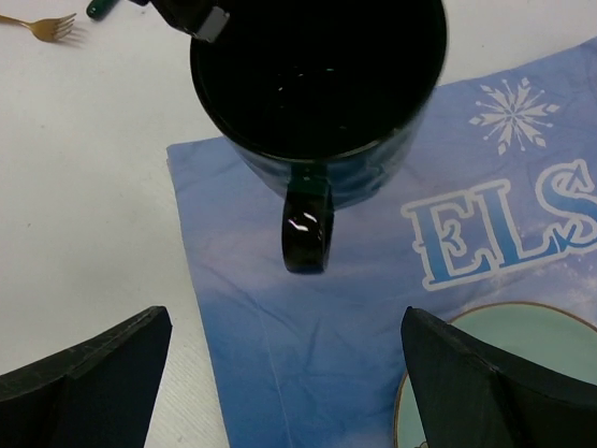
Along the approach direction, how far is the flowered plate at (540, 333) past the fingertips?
approximately 90 mm
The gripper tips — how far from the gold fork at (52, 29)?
approximately 409 mm
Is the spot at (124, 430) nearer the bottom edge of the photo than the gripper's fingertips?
yes
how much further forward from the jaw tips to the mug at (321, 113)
approximately 108 mm
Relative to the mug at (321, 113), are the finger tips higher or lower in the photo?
lower
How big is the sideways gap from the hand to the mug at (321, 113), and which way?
right: 18 mm
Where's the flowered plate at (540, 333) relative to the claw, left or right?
right
